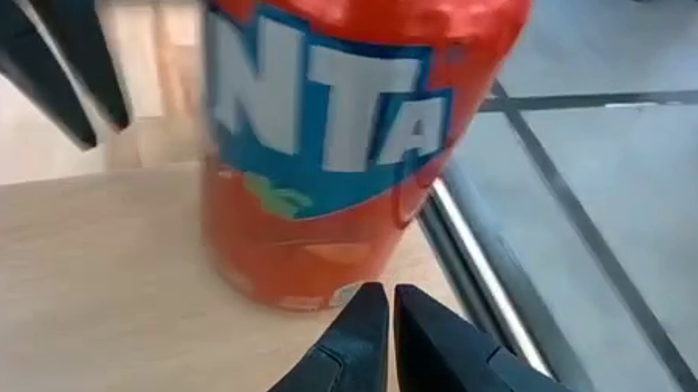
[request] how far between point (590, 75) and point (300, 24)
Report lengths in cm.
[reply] Around 238.5 cm.
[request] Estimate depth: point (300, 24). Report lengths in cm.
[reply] The camera is 8.0 cm from point (300, 24).
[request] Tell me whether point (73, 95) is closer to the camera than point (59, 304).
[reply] yes
